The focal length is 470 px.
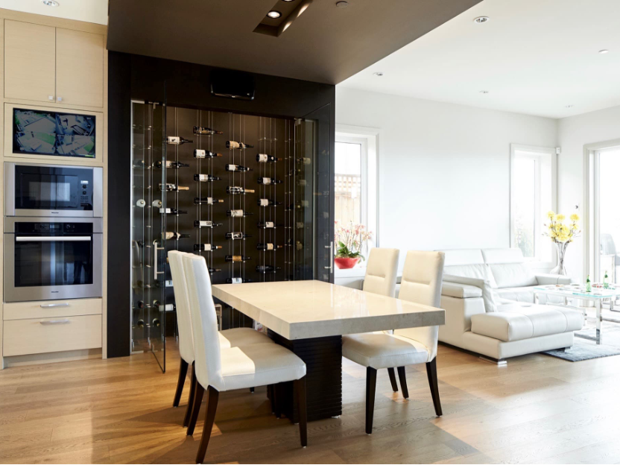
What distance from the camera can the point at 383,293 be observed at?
3271 mm

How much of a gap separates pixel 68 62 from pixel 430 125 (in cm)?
433

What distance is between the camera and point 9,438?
8.16ft

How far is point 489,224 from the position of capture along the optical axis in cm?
676

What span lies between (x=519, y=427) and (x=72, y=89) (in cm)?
413

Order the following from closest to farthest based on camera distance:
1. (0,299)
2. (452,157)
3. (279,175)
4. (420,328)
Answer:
(420,328)
(0,299)
(279,175)
(452,157)

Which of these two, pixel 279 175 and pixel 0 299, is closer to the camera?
pixel 0 299

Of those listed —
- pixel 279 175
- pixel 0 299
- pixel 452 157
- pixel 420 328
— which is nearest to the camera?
pixel 420 328

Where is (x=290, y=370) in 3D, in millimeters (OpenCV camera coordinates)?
(-93, 685, 2332)

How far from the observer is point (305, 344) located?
2.62 metres

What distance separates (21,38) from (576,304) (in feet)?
23.0

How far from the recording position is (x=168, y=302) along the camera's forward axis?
473 cm

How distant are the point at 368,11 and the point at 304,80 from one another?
65.4 inches

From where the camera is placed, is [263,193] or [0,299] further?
[263,193]

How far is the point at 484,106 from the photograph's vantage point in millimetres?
6602

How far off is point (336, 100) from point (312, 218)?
2.04 metres

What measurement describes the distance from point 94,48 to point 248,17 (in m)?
1.53

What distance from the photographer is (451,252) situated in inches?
234

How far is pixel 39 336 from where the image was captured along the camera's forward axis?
387 centimetres

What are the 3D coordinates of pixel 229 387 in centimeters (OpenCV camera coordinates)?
(-38, 73, 221)

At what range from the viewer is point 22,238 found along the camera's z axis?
12.5 ft

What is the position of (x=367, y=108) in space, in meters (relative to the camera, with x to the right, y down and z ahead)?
(0.73, -1.55, 5.87)

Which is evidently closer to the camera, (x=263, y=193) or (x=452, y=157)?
(x=263, y=193)
